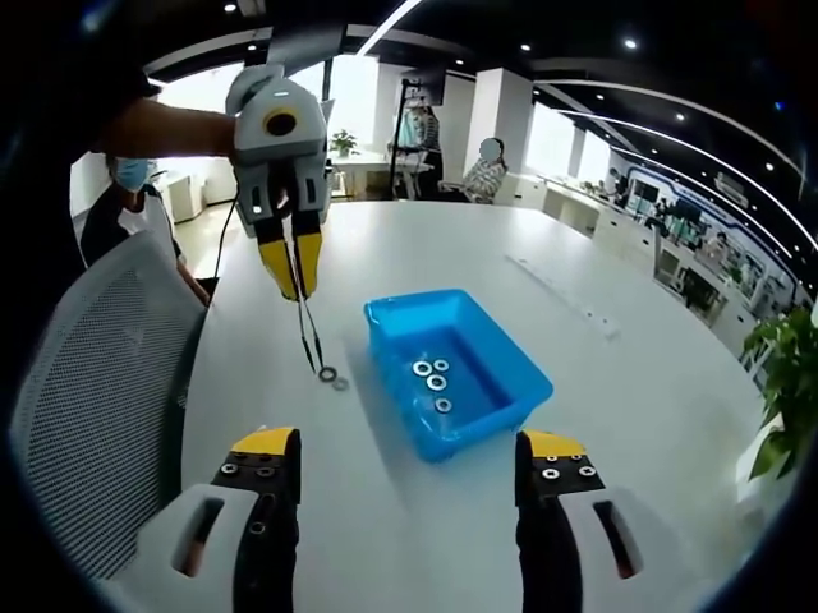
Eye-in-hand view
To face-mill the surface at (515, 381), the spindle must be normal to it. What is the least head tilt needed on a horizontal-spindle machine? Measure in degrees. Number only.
8
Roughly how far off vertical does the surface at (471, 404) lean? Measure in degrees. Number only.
89
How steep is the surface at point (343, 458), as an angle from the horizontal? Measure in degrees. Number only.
0
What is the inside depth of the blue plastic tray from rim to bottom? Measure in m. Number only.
0.050
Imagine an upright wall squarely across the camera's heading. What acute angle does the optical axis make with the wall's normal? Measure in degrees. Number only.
35
